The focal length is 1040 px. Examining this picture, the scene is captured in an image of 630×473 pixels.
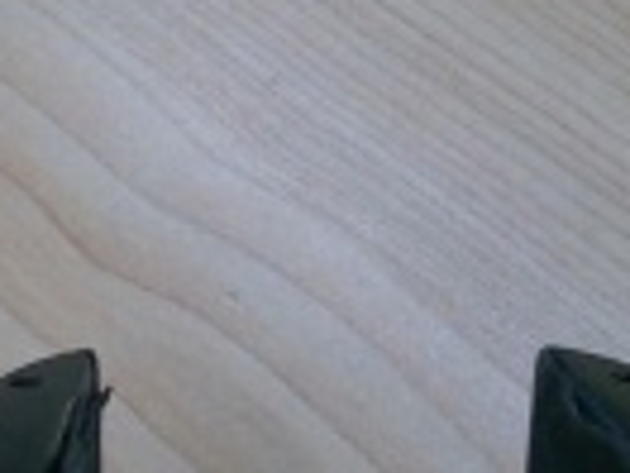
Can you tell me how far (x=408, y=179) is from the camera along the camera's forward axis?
0.177m

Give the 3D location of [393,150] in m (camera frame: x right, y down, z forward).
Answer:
(0.013, -0.014, 0.179)

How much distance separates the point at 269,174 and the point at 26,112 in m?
0.045

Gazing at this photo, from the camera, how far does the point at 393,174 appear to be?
177mm

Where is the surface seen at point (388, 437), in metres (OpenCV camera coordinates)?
(0.011, 0.031, 0.157)

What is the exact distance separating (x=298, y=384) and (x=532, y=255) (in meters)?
0.044

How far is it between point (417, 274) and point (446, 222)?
0.011 m

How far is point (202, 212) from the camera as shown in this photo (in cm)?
17.3

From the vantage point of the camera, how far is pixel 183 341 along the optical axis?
0.534 feet

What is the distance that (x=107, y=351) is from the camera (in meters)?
0.162

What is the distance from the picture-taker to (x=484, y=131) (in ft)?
0.596

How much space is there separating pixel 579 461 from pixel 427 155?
0.313 feet

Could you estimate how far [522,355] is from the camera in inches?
6.42

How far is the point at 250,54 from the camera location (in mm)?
188

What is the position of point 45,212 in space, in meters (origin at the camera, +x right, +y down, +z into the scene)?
(-0.045, -0.004, 0.173)

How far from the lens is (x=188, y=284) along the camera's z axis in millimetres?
167

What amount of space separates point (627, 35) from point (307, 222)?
0.218 feet
